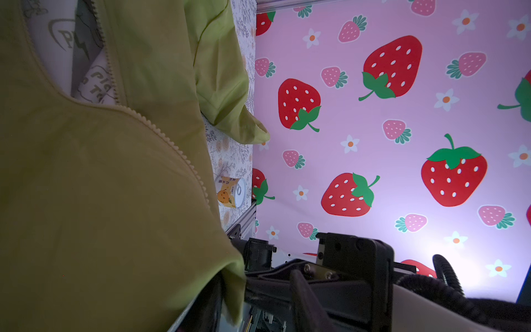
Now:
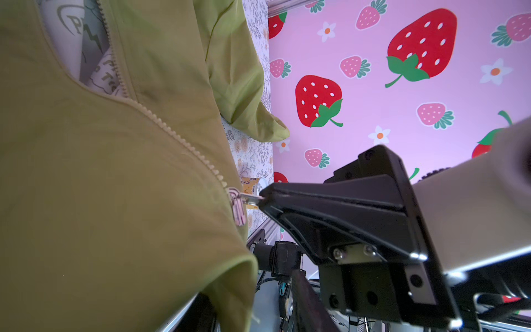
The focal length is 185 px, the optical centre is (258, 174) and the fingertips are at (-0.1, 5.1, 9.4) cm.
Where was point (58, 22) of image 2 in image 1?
[49, 37]
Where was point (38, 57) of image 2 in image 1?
[30, 81]
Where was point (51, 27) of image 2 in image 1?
[40, 43]
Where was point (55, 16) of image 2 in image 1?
[45, 31]
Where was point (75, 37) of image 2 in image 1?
[67, 52]
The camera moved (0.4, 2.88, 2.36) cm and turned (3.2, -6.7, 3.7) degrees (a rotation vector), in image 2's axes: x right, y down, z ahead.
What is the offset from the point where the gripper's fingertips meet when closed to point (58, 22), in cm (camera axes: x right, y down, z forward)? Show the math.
Same point in image 1: (49, 37)
Lens distortion: small
With the camera's turn undone = (49, 37) rotated by (-3.2, 6.7, -3.7) degrees = (92, 77)
Parallax in y = 77 - 22 = 55 px
Pixels from centre = 77 - 174 = -97 px
Depth = (focal length · move down - pixels from centre · move ahead) / parallax = (185 · 2.88 - (-97) · 2.36) / 55 = (532.8 - (-228.92)) / 55 = 761.72 / 55 = 13.8 cm
Right of the camera ≈ -14.8 cm
Down from the camera ≈ -10.6 cm
From the fingertips = (right, down, depth) - fingertips = (-14.8, -10.6, 13.8) - (-0.1, 5.1, 9.4) = (-14.7, -15.7, 4.4) cm
Between the fingers? no
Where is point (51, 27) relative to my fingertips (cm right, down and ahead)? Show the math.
Same point in image 1: (40, 43)
Lens distortion: small
With the camera's turn undone = (40, 43) rotated by (-3.2, 6.7, -3.7) degrees = (85, 83)
Parallax in y = 83 - 27 = 56 px
Pixels from centre = 83 - 174 = -91 px
Depth = (focal length · move down - pixels from centre · move ahead) / parallax = (185 · 2.88 - (-91) · 2.36) / 56 = (532.8 - (-214.76)) / 56 = 747.56 / 56 = 13.3 cm
Right of the camera ≈ -14.8 cm
Down from the camera ≈ -9.9 cm
From the fingertips = (right, down, depth) - fingertips = (-14.8, -9.9, 13.3) - (-0.1, 5.1, 9.4) = (-14.7, -15.0, 3.9) cm
Between the fingers? no
